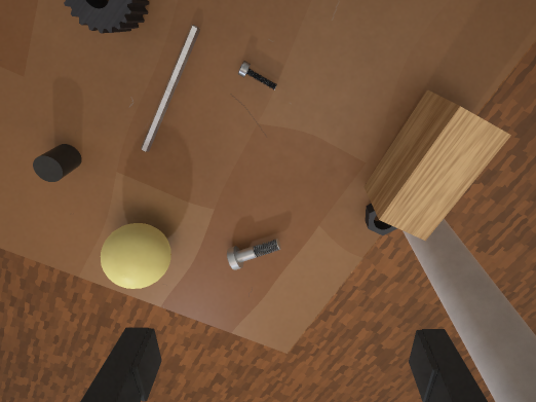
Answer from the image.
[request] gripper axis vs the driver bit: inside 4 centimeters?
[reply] no
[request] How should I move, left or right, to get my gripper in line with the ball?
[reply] Going by the photo, left.
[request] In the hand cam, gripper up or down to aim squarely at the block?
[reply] Needs to go up.
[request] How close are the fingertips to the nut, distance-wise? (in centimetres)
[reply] Estimated at 11.3 centimeters.
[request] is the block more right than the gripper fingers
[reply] yes
